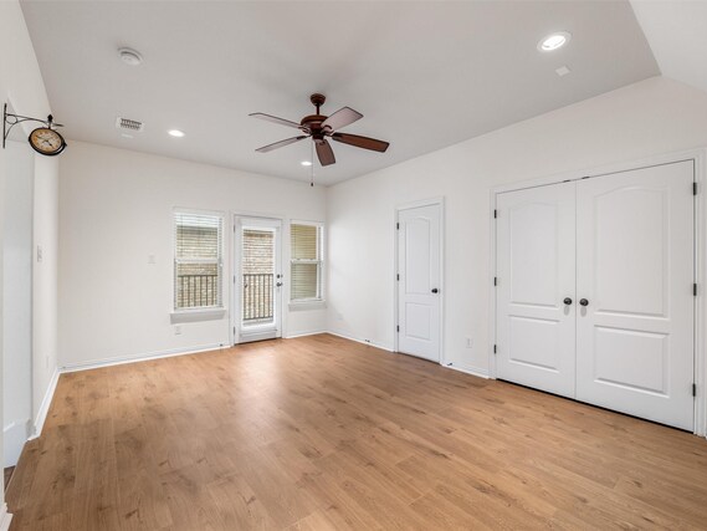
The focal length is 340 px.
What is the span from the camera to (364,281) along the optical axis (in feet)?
19.2

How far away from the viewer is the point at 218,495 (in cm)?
198

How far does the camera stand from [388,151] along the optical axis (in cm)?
460

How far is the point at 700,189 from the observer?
2.61 meters

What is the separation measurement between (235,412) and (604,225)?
12.5ft

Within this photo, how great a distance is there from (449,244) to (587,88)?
2124 mm

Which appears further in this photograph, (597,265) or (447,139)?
(447,139)

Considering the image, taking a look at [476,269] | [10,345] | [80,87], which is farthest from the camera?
[476,269]

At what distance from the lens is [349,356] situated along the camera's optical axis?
4.95 m

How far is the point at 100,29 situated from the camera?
7.43ft

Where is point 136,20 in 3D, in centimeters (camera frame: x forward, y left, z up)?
(219, 141, 159)

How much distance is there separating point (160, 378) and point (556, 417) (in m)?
4.24

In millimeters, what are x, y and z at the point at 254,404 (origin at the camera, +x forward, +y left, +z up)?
(3256, 962, -1346)

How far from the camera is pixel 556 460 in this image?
2303mm

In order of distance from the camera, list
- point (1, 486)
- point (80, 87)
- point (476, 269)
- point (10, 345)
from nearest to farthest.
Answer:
point (1, 486) < point (10, 345) < point (80, 87) < point (476, 269)

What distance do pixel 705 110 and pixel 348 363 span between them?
427 cm

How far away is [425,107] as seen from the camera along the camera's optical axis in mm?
3365

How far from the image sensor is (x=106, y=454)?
2.41m

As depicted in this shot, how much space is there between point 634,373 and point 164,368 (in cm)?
518

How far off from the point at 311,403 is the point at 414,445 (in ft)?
3.79

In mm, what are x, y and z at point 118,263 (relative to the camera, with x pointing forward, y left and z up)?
(4616, 3215, 35)

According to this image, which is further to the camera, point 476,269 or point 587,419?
point 476,269

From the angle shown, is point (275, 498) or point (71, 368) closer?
point (275, 498)
